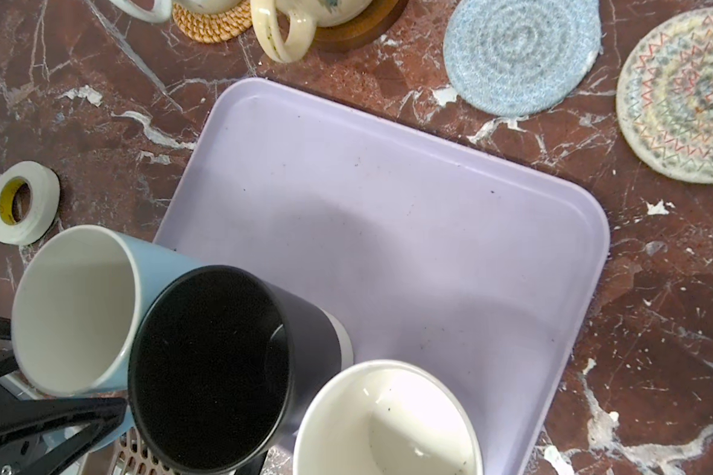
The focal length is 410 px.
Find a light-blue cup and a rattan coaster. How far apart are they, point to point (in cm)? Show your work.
Light-blue cup: pixel (96, 276), depth ~ 24.2 cm
Rattan coaster: pixel (217, 26), depth ~ 35.0 cm
Offset in the image plane ~ 20.1 cm
Depth offset = 35.0 - 24.2 = 10.8 cm
Distance = sqrt(offset in the image plane**2 + depth offset**2) = sqrt(20.1**2 + 10.8**2) = 22.8 cm
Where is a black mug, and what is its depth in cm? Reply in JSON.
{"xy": [237, 349], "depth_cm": 26.0}
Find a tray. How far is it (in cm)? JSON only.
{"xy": [442, 245], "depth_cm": 27.6}
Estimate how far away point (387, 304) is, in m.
0.28
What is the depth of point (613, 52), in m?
0.27
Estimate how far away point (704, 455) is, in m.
0.23
